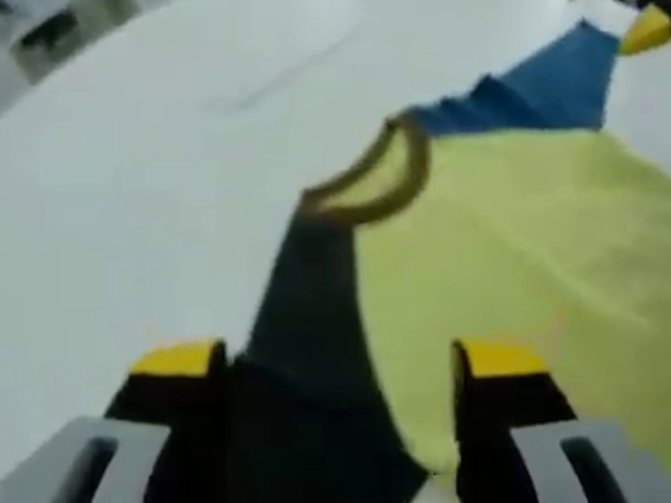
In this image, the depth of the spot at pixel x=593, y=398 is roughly nineteen centimetres.
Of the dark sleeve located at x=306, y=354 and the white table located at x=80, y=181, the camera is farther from the white table.
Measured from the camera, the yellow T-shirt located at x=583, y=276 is twenty-three centimetres away.
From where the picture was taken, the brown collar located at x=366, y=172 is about thirty-one centimetres away.
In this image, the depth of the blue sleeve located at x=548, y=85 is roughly thirty-four centimetres.
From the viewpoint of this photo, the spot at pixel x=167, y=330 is twenty-six centimetres away.
